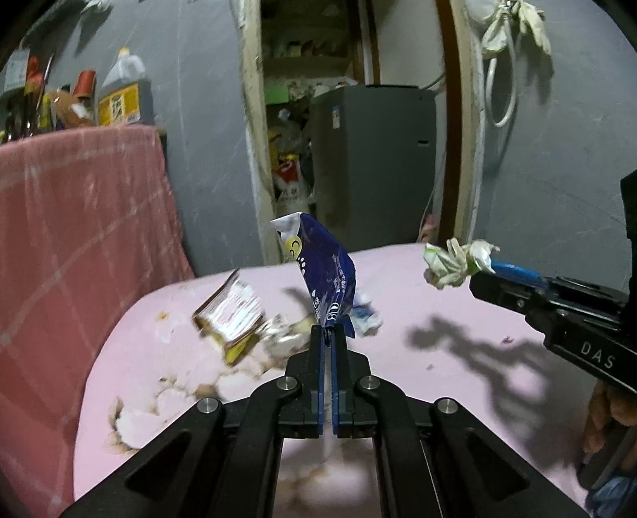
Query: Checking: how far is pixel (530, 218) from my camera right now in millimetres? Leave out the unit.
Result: 635
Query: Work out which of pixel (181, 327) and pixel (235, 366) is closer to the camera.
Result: pixel (235, 366)
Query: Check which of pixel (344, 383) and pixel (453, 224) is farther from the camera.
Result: pixel (453, 224)
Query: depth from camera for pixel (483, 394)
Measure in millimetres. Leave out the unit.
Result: 134
